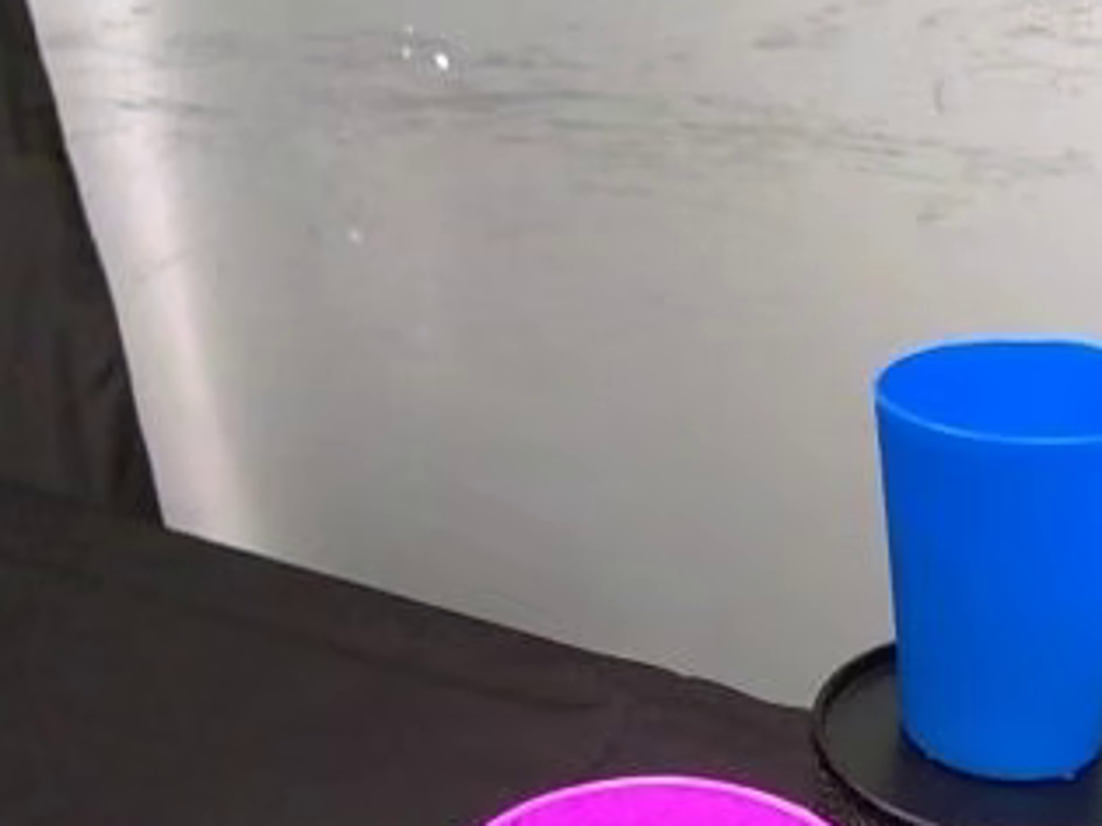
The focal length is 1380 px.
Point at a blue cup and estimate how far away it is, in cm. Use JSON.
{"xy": [1030, 456], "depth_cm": 25.4}
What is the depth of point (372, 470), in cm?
100.2
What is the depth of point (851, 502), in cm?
79.2
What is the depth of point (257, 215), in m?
0.961
